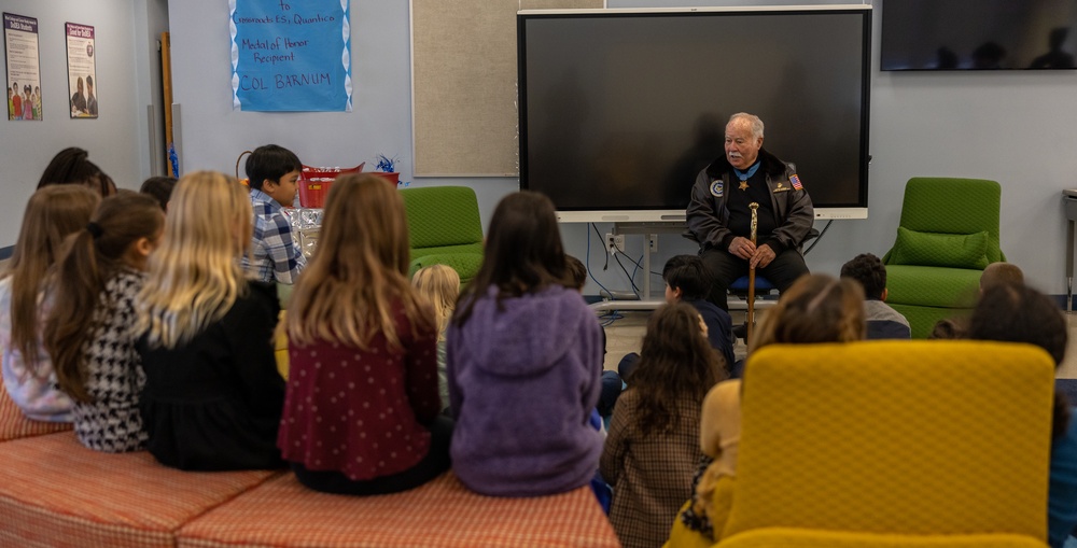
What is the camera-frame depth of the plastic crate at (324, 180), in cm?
513.3
